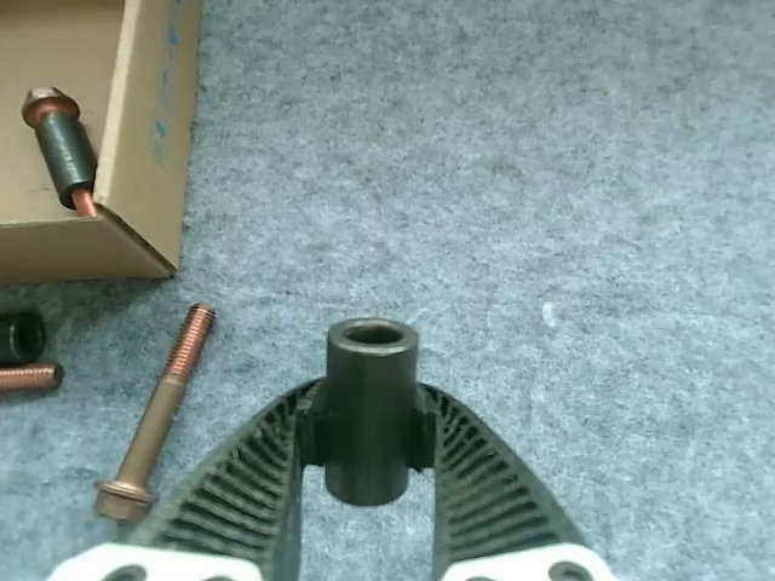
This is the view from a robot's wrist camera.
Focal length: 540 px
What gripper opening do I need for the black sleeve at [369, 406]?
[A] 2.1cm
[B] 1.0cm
[A]

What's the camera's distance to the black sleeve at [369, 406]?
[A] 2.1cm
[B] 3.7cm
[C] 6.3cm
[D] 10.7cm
[D]

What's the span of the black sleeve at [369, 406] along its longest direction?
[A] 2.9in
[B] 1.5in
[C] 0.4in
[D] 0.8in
[B]

